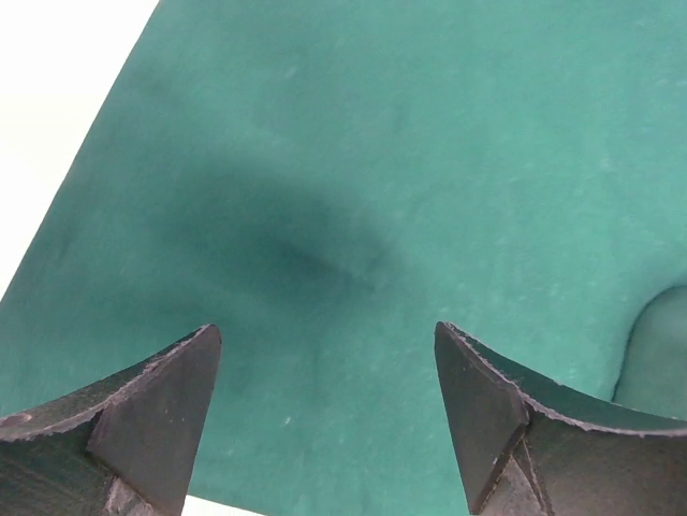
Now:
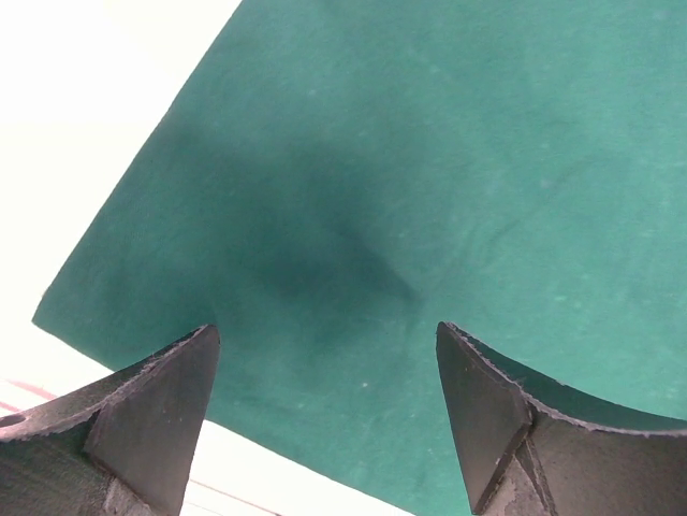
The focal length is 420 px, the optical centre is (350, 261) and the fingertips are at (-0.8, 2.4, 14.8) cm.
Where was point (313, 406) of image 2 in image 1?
[243, 451]
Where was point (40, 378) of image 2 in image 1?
out of view
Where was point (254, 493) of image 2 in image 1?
out of view
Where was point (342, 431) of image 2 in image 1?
[278, 468]
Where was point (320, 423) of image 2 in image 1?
[254, 466]
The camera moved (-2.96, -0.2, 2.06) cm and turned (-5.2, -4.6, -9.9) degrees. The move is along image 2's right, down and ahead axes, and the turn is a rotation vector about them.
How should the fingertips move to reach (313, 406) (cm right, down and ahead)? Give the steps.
Same point in image 1: (243, 451)
Lens distortion: small
Corrected for the turn = (243, 451) rotated by (5.2, 4.6, 9.9) degrees = (255, 387)
Parallax in x = 255 − 313 = -58 px
Pixels from centre = 255 − 350 = -95 px
Depth = (focal length × move right − pixels from centre × move ahead) / parallax = (420 × (-2.96) − (-95) × 2.06) / (-58) = (-1243.2 − (-195.7)) / (-58) = -1047.5 / (-58) = 18.1 cm
Right of the camera = (x − centre x) × depth / focal length = (313 − 350) × 18.1 / 420 = -1.6 cm
Down from the camera = (y − centre y) × depth / focal length = (406 − 261) × 18.1 / 420 = 6.2 cm
Offset = (right, down, depth) − fingertips = (-1.6, 6.2, 18.1) − (-0.8, 2.4, 14.8) = (-0.8, 3.8, 3.3) cm
Is that point where the fingertips would close? no
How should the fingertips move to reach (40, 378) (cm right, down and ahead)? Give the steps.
Same point in image 1: out of view, so can't triangulate
Depth by eye ≈ 15.3 cm
Right of the camera ≈ -11.5 cm
Down from the camera ≈ 4.3 cm
Offset = (right, down, depth) − fingertips = (-11.5, 4.3, 15.3) − (-0.8, 2.4, 14.8) = (-10.7, 1.9, 0.5) cm
Is that point where the fingertips would close? no
